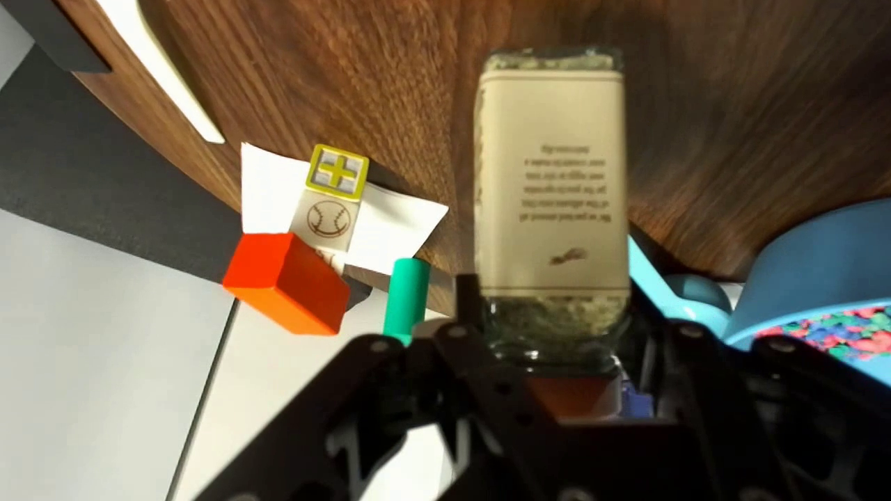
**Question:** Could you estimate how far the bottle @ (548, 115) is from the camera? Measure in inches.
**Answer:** 5.6 inches

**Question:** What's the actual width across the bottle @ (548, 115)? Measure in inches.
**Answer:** 1.6 inches

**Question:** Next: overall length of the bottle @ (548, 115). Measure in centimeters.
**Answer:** 9.1 centimeters

